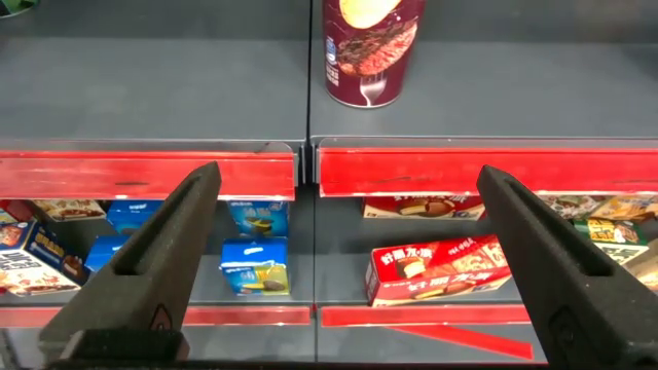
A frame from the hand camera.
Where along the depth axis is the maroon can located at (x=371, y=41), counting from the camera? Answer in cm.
The camera is 24.9 cm from the maroon can located at (x=371, y=41).
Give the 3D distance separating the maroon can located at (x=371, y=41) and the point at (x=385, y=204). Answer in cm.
Somewhere around 45.3 cm.
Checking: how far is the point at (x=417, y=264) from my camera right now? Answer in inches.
Approximately 21.1 in.
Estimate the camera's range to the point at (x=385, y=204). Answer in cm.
67.1 cm or so.
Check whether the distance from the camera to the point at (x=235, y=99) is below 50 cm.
yep
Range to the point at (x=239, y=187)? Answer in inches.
It's roughly 11.0 in from the lens.
